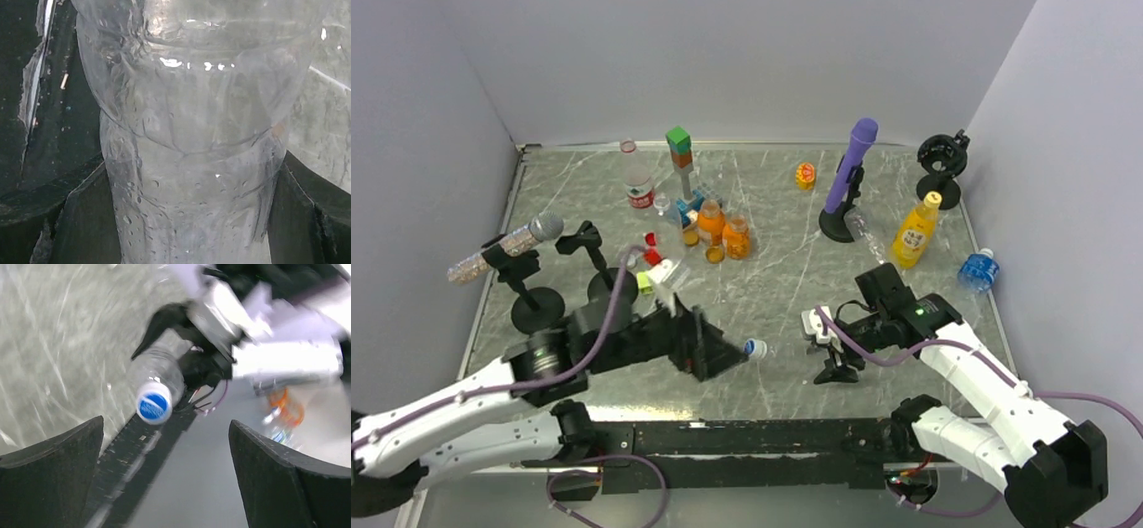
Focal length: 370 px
Which object has the greater depth, pixel (328,112) or pixel (161,163)? Answer: Pixel (328,112).
What distance separates pixel (39,94) from pixel (262,199)? Roughly is fine. Answer: 21 centimetres.
How far does the camera sit from pixel (23,137)? Roughly is fine. Answer: 27 centimetres.
